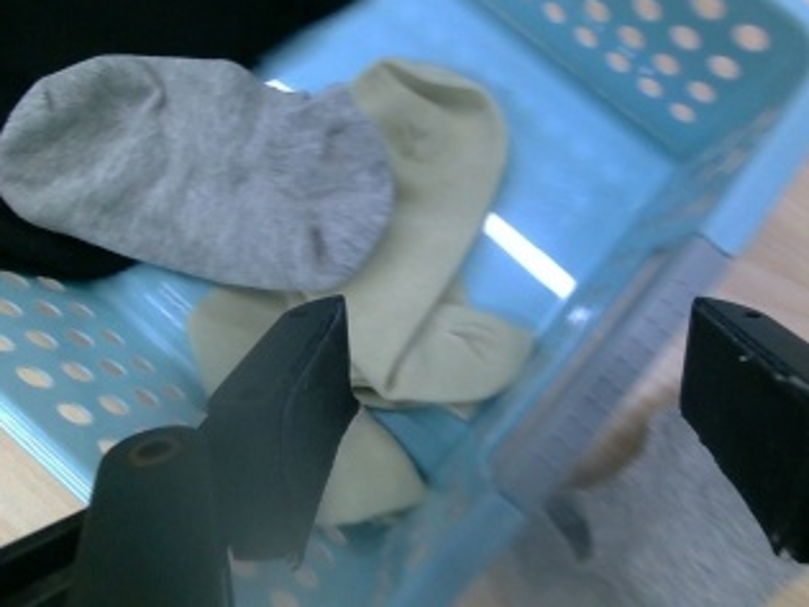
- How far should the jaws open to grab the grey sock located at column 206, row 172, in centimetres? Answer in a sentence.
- In reality, the grey sock located at column 206, row 172 is 8 centimetres wide.
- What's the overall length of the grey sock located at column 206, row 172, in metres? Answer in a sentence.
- The overall length of the grey sock located at column 206, row 172 works out to 0.14 metres.
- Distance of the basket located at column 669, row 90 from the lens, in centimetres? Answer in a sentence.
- Measured from the camera, the basket located at column 669, row 90 is 20 centimetres away.
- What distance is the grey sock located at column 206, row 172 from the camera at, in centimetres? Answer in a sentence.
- The grey sock located at column 206, row 172 lies at roughly 21 centimetres from the camera.
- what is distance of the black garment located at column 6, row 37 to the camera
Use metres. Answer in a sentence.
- From where the picture was taken, the black garment located at column 6, row 37 is about 0.22 metres away.
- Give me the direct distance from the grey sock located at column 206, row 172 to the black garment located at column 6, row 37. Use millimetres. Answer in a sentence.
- The distance of the grey sock located at column 206, row 172 from the black garment located at column 6, row 37 is about 100 millimetres.
